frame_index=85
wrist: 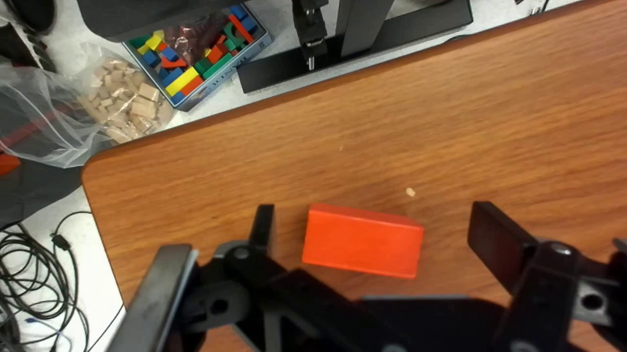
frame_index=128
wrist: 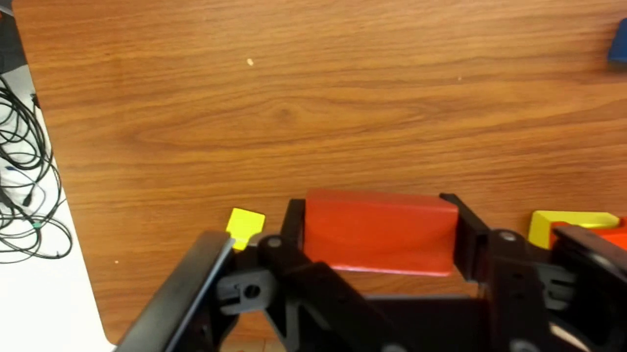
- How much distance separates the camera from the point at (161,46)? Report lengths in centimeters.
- 30.0 cm
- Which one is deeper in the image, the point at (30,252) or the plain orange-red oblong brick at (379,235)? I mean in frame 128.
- the point at (30,252)
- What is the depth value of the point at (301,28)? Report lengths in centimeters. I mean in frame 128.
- 28.9 cm
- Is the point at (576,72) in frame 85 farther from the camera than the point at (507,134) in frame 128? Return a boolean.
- false
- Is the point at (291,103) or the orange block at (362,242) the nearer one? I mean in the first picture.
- the orange block at (362,242)
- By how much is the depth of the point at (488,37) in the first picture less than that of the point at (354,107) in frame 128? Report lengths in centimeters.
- 9.1 cm
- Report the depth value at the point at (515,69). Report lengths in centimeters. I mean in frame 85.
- 21.3 cm
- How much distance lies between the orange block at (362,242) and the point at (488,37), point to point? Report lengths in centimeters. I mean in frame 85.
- 14.2 cm
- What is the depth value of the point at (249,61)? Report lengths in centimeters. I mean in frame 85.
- 94.3 cm
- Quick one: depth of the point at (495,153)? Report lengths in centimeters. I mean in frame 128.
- 30.7 cm
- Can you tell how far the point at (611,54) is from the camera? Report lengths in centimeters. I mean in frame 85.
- 21.1 cm
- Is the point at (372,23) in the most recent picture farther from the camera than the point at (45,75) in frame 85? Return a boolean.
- false
